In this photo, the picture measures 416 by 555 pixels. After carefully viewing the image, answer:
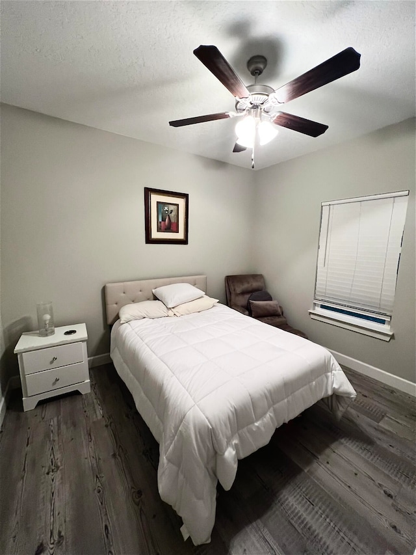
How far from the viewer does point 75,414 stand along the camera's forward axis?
191 centimetres

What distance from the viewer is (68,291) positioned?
238 centimetres

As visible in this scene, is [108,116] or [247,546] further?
[108,116]

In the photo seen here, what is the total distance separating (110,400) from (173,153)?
2.91m

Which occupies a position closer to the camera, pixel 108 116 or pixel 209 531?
pixel 209 531

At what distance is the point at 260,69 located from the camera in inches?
56.6

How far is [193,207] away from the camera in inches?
122

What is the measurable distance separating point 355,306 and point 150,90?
9.90ft

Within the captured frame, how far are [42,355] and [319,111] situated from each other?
3283 mm

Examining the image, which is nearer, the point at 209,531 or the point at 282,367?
the point at 209,531

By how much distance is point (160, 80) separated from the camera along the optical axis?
1591 millimetres

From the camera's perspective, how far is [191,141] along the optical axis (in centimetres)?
258

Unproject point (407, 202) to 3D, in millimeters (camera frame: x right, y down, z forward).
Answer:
(1964, -734, 2145)

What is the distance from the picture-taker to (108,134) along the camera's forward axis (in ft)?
7.89

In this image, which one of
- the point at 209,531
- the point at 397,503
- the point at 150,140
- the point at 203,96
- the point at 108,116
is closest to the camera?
the point at 209,531

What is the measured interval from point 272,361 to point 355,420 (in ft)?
3.61

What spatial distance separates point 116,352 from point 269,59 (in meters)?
2.67

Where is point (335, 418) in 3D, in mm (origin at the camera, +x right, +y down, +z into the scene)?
(1107, 1229, 1902)

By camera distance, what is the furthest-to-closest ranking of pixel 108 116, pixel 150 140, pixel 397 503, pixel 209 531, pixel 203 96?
1. pixel 150 140
2. pixel 108 116
3. pixel 203 96
4. pixel 397 503
5. pixel 209 531

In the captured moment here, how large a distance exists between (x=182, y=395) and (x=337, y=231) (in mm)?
2597

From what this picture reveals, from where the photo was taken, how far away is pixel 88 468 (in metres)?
1.45

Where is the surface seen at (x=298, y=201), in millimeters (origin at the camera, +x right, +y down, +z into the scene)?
(1274, -1076, 3090)

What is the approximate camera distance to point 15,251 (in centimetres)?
207
